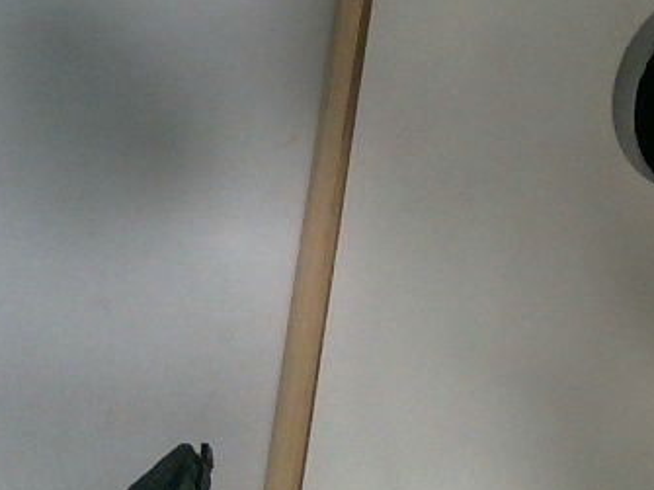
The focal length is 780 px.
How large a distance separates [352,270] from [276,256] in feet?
0.085

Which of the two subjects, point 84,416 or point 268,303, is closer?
point 84,416

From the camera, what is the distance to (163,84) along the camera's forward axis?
8.10 inches

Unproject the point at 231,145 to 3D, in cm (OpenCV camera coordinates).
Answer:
(-2.5, -2.7, 21.8)

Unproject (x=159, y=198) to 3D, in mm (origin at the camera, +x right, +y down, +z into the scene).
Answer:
(-42, -12, 206)

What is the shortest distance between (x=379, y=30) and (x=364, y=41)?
1.0 cm

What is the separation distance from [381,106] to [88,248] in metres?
0.083

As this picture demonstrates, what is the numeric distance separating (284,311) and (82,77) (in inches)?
3.26

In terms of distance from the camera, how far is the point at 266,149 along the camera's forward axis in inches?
8.85

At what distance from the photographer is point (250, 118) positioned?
0.221 m

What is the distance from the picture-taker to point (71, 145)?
0.634ft

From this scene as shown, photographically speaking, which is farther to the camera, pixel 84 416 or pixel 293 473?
pixel 293 473

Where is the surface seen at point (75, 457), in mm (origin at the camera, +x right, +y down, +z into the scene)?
(-60, 52, 195)

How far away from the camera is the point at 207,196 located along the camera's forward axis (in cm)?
21.4

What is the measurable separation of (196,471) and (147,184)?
116 millimetres

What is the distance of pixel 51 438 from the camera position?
0.192m

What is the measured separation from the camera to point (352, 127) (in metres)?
0.225

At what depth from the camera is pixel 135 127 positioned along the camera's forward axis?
0.662 ft

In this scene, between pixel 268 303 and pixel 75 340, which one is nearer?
pixel 75 340

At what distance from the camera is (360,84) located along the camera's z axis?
0.740 ft

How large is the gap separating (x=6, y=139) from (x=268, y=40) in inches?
2.96
